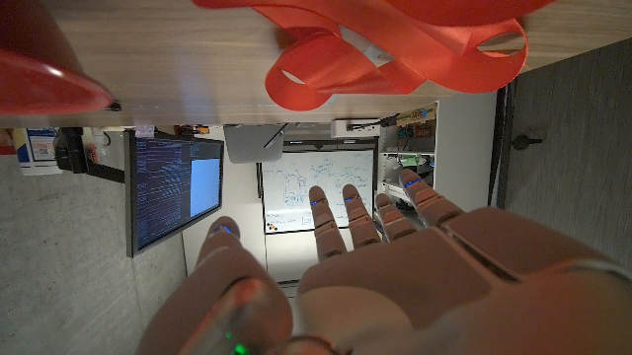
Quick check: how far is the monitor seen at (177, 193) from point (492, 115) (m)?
roughly 1.954 m
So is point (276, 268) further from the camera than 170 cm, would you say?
yes
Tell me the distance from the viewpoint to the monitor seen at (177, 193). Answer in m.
0.890 m, roughly.
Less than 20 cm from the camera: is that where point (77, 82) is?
yes
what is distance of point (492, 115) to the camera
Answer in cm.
About 152.0 cm from the camera.
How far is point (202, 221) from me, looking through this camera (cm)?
The depth is 240.8 cm.
